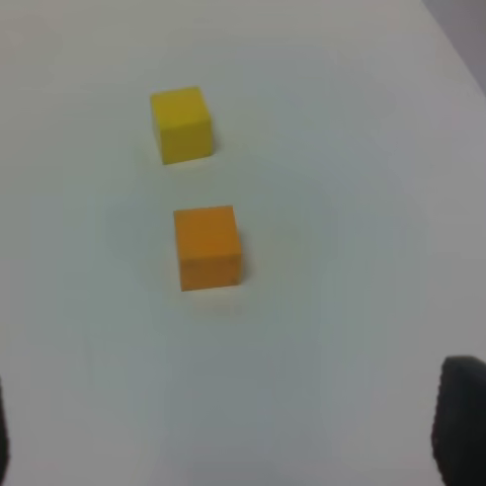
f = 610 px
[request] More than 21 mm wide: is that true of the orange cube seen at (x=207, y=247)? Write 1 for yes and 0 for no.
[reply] 1
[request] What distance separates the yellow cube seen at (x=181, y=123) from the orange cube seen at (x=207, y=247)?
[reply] 118 mm
